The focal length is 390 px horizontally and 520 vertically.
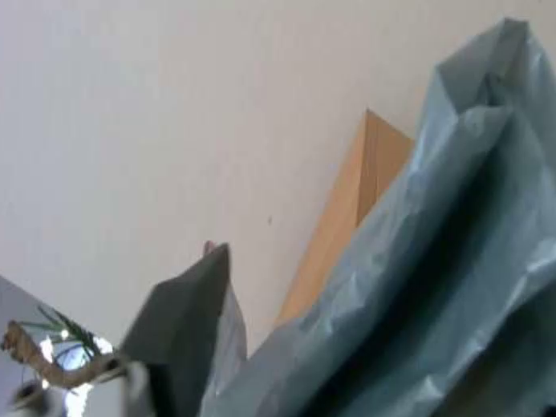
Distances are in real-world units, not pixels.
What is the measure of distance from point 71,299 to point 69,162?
167mm

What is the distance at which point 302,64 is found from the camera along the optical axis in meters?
0.423

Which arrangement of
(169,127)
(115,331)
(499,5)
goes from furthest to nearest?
1. (115,331)
2. (169,127)
3. (499,5)

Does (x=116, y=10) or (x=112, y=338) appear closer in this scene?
(x=116, y=10)

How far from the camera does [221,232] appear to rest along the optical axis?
50.8cm

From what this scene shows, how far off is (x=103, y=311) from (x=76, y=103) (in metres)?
0.230

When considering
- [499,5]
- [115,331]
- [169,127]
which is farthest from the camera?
[115,331]

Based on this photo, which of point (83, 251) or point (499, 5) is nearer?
point (499, 5)

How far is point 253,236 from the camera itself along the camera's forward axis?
498 millimetres

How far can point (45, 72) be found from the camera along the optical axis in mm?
490

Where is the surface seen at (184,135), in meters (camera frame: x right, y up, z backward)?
(-0.109, 0.064, -0.477)

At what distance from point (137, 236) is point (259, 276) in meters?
0.167

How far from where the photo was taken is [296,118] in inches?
17.36

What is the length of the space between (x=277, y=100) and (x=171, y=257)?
0.719ft

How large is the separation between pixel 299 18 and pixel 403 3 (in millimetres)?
105

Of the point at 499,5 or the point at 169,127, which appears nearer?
the point at 499,5

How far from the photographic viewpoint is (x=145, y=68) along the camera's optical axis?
0.461 meters

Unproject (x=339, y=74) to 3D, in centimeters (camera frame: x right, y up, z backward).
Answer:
(6.6, 10.7, -41.7)

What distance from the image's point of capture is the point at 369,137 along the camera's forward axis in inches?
13.95

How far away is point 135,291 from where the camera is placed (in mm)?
568

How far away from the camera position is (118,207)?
0.528m

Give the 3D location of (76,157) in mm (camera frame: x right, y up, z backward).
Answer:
(-252, 48, -518)

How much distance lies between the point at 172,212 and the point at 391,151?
29.0 centimetres
